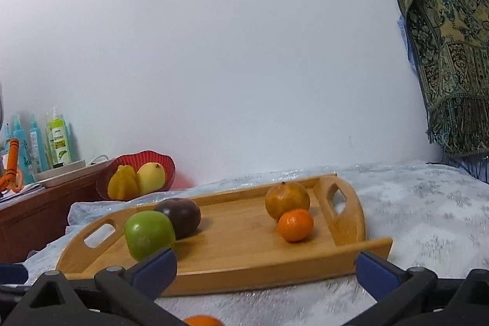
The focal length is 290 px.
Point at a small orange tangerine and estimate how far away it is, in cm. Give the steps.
Location: (295, 225)
Edges: (280, 235), (310, 215)
Apparent size = sqrt((310 - 280)^2 + (235 - 215)^2) = 36 px
Actual size: about 3.6 cm
Distance = focal length * actual size / apparent size = 290 * 3.6 / 36 = 29.0 cm
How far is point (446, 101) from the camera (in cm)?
56.0
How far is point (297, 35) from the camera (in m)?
0.700
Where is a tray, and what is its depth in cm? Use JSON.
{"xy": [236, 251], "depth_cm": 29.6}
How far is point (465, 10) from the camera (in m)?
0.523
